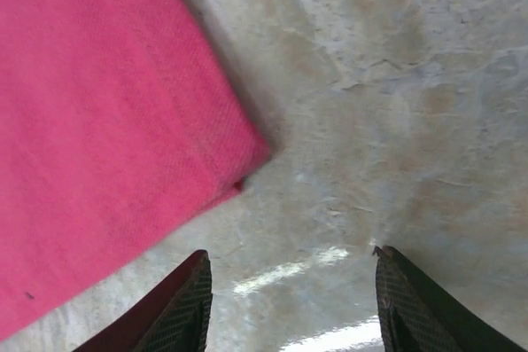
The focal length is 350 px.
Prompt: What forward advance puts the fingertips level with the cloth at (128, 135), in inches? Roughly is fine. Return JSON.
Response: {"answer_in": 2}

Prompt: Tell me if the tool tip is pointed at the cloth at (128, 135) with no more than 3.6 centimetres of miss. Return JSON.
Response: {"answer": false}

